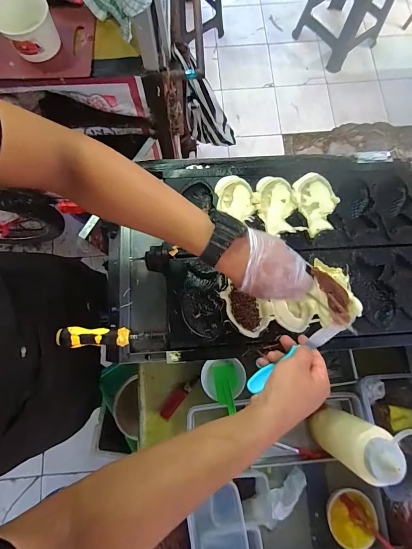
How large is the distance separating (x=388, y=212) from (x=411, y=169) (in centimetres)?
11.8

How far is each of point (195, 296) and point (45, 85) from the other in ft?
1.807

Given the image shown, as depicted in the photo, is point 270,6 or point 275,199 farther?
point 270,6

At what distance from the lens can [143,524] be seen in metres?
0.373

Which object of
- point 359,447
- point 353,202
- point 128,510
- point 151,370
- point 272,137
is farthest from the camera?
point 272,137

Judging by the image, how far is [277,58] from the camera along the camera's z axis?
1634mm

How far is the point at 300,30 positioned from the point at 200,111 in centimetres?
108.6

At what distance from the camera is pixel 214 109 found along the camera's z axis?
3.539 ft

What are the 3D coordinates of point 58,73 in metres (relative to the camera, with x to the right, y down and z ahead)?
(-0.307, -0.423, 0.608)

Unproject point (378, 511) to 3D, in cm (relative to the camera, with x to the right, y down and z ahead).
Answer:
(32.2, 43.1, 64.3)

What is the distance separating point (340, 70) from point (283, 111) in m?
0.376

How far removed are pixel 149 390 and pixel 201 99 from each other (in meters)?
0.925

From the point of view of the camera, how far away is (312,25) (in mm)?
1601

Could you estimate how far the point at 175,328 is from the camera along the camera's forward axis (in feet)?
1.815

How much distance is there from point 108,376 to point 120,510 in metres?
0.535

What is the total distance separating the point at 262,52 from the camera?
1.649m

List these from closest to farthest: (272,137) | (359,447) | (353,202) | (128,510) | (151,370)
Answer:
(128,510) → (359,447) → (353,202) → (151,370) → (272,137)

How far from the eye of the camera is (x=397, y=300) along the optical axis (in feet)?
1.895

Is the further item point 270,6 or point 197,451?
point 270,6

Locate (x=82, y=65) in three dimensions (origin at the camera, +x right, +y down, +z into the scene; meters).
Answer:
(-0.261, -0.447, 0.616)

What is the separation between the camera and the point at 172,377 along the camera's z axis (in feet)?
2.394

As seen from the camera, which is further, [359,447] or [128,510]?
[359,447]

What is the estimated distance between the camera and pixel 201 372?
2.358ft
